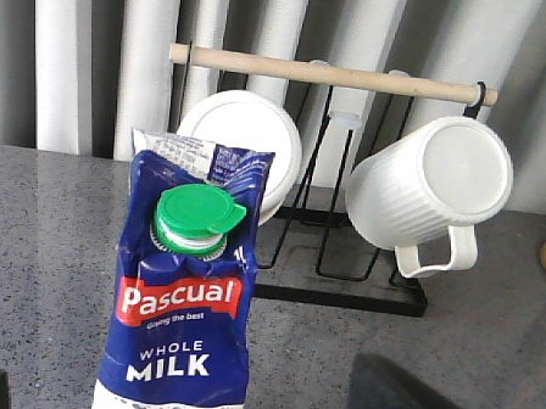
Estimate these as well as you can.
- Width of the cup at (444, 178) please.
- approx. 4.4in
